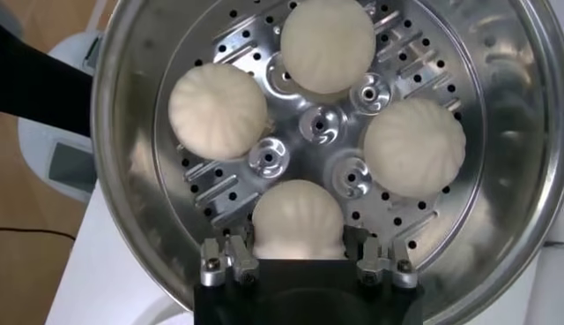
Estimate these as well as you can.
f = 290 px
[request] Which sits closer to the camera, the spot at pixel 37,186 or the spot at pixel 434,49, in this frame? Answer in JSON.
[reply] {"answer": "spot at pixel 434,49"}
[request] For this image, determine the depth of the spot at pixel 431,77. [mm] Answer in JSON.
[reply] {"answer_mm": 248}
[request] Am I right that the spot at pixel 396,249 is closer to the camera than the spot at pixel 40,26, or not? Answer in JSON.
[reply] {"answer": true}
